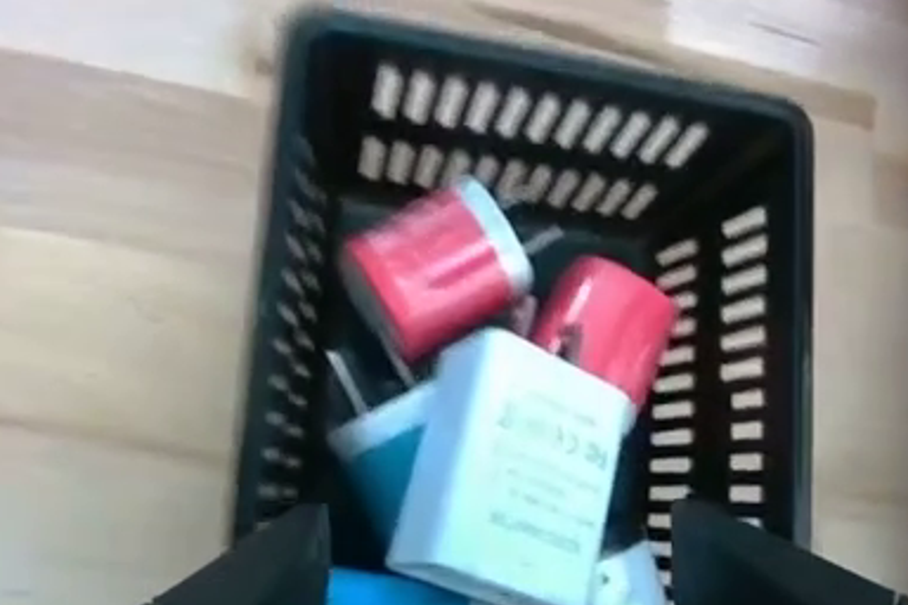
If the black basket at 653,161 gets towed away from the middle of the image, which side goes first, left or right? Right
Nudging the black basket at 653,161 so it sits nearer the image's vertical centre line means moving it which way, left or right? Left
